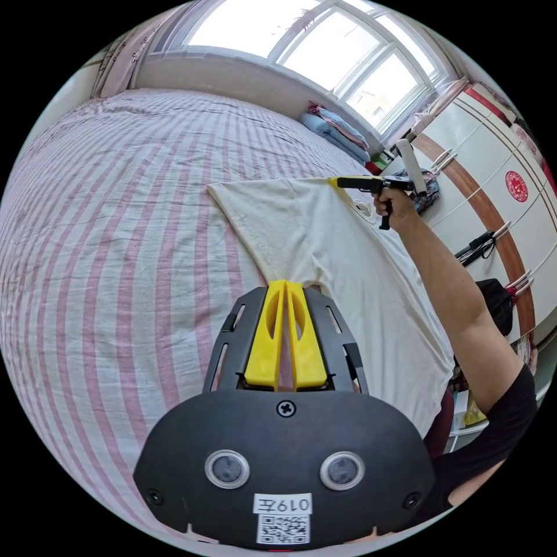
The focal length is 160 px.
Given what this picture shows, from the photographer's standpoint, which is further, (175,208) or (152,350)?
(175,208)

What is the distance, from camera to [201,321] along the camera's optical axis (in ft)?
0.41

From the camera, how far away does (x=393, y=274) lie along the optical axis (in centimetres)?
32.2

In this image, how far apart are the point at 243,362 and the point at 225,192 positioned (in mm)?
214

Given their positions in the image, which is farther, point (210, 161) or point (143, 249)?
point (210, 161)

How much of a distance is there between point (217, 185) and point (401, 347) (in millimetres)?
388

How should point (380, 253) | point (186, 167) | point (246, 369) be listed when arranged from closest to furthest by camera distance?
1. point (246, 369)
2. point (186, 167)
3. point (380, 253)

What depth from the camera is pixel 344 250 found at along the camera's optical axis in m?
0.26

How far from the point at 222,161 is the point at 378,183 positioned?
1.020 ft

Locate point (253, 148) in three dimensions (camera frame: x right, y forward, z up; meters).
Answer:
(-0.068, 0.322, 0.330)

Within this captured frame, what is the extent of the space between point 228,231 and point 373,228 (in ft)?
1.26

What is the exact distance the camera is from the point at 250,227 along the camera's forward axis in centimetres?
19.3

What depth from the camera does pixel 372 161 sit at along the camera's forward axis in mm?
1513

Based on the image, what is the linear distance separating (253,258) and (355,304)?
0.15m

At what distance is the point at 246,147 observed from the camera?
30.8cm

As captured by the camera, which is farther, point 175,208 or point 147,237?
point 175,208

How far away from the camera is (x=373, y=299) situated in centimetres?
24.0

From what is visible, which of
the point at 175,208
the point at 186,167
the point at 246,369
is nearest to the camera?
the point at 246,369

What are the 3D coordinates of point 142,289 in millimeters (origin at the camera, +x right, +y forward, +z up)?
(-116, 108, -5)

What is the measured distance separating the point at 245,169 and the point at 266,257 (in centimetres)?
21.0

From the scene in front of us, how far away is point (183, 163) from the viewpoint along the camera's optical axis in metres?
0.19

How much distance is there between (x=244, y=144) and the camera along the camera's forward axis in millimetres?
313

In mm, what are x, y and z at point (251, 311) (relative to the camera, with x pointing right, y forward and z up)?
(-18, 94, -17)
